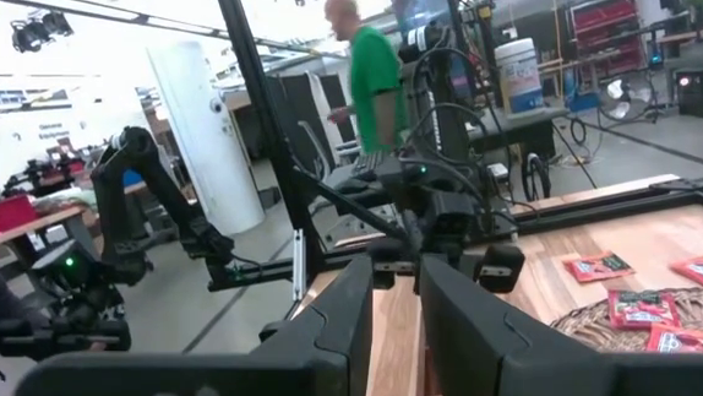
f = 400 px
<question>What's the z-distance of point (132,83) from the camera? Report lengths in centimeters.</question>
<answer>442.7 cm</answer>
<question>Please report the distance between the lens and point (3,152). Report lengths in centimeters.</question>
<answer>378.6 cm</answer>
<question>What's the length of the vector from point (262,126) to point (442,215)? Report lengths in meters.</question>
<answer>0.473 m</answer>
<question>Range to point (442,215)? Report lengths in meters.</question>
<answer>0.445 m</answer>
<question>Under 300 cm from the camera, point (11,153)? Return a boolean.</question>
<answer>false</answer>
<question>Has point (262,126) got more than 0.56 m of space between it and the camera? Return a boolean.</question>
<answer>true</answer>
